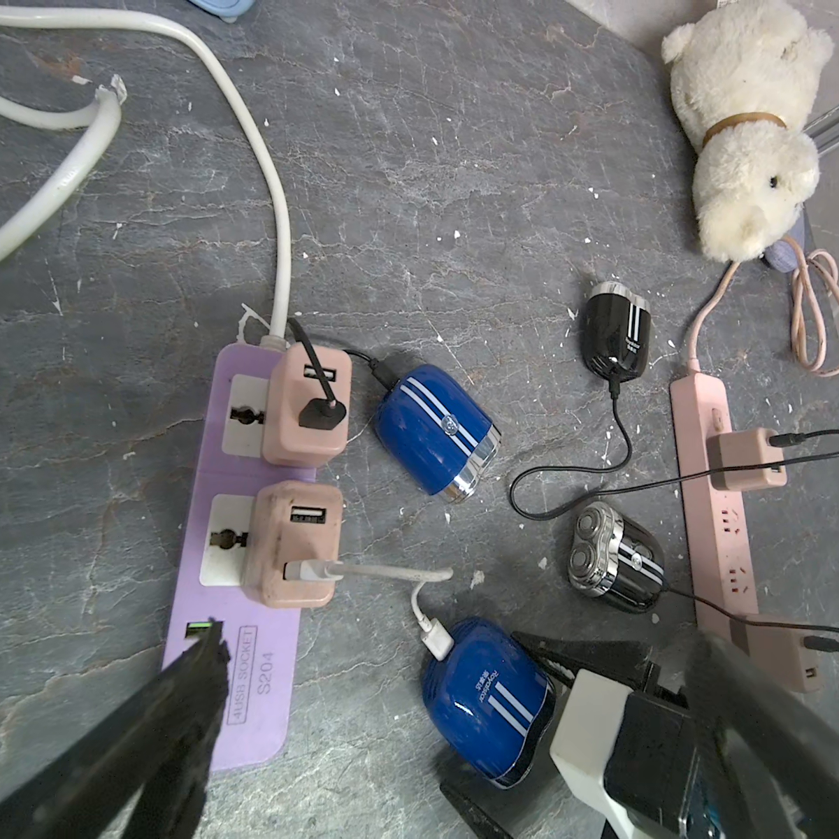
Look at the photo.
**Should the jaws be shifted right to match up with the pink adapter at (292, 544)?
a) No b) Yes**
a

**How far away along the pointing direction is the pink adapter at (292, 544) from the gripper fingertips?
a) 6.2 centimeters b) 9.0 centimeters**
a

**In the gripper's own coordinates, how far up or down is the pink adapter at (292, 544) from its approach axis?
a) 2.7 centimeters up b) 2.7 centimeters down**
b

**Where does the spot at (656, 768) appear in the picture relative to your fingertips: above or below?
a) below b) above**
a

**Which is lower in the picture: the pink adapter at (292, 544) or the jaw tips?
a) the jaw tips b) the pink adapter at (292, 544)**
a

